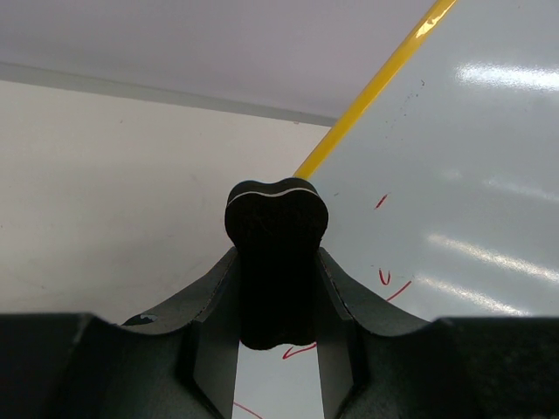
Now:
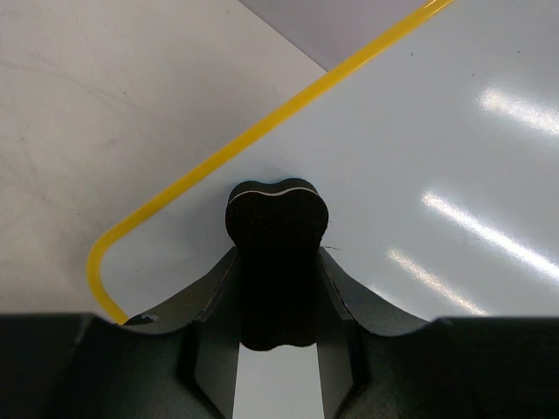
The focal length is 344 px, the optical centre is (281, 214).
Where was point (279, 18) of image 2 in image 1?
[180, 84]
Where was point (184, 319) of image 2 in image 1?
on the gripper
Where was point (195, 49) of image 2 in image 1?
[98, 190]
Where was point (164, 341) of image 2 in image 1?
on the gripper
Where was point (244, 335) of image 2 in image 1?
on the gripper
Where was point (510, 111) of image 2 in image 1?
hidden
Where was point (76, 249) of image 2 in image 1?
out of view
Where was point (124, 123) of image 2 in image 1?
hidden
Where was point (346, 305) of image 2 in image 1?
on the gripper
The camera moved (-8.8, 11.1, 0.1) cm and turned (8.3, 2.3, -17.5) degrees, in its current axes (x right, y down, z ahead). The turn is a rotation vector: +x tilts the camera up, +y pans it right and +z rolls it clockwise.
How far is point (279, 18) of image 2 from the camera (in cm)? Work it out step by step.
In image 1: (180, 84)
Lens distortion: small
With the camera's turn undone = (180, 84) rotated by (-8.3, -2.3, 17.5) degrees = (205, 112)
Shift in y = 112 − 18 = 94 px
Pixels from centre = 112 − 214 = -102 px
Depth = (focal length × move down − pixels from centre × move ahead) / shift = (344 × 11.1 − (-102) × 0.1) / 94 = (3818.4 − (-10.2)) / 94 = 3828.6 / 94 = 40.7 cm
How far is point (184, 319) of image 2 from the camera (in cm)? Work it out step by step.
In image 1: it moves with the camera, so can't triangulate
Depth ≈ 7.4 cm
